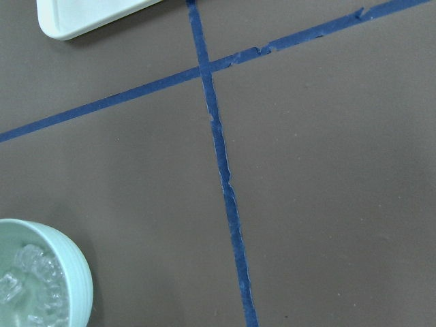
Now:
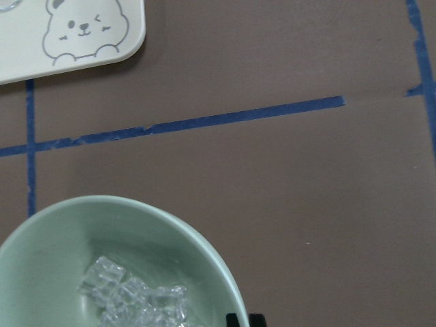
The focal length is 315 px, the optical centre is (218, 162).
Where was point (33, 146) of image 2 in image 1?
[208, 66]
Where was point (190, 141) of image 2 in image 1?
[433, 16]
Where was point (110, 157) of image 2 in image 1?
[315, 59]
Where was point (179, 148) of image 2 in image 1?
[418, 29]
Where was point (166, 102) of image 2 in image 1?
out of view
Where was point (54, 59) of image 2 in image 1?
out of view
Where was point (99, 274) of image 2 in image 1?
out of view
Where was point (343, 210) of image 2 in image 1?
out of view
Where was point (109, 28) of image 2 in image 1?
out of view
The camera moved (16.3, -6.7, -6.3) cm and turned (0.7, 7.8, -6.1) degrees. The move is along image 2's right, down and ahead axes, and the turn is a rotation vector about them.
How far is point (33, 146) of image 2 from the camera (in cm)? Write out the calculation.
Same point in image 1: (208, 66)
Lens distortion: small
Corrected for the turn = (208, 66) rotated by (-0.7, -7.8, 6.1) degrees = (175, 66)
Disparity in x = 175 − 33 = 142 px
Pixels from centre = 175 − 218 = -43 px
Depth = (focal length × move right − pixels from centre × move ahead) / disparity = (315 × 16.3 − (-43) × (-6.3)) / 142 = (5134.5 − 270.9) / 142 = 4863.6 / 142 = 34.3 cm
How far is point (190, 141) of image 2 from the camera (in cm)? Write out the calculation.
Same point in image 1: (433, 16)
Lens distortion: small
Corrected for the turn = (433, 16) rotated by (-0.7, -7.8, 6.1) degrees = (387, 51)
Disparity in x = 387 − 190 = 197 px
Pixels from centre = 387 − 218 = 169 px
Depth = (focal length × move right − pixels from centre × move ahead) / disparity = (315 × 16.3 − 169 × (-6.3)) / 197 = (5134.5 − (-1064.7)) / 197 = 6199.2 / 197 = 31.5 cm
